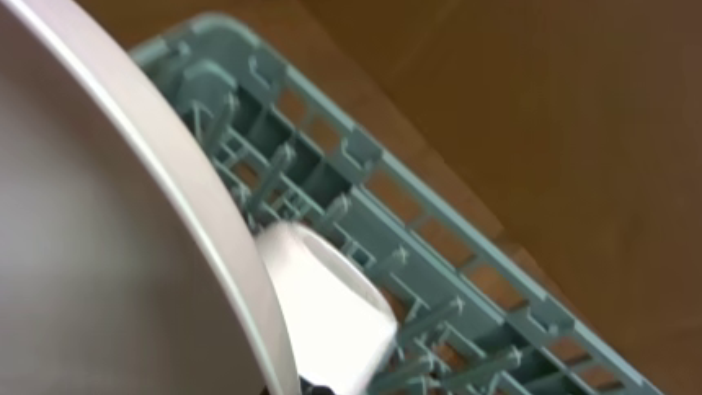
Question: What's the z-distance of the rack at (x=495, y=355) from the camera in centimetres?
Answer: roughly 41.8 centimeters

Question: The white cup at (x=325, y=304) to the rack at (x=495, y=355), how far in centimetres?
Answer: roughly 19.5 centimeters

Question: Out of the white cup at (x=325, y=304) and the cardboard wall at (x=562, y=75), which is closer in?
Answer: the white cup

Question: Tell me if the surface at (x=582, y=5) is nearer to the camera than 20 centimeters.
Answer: no

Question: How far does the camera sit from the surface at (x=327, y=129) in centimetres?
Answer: roughly 41.9 centimeters

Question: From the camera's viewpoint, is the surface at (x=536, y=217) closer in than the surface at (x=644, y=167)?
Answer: no

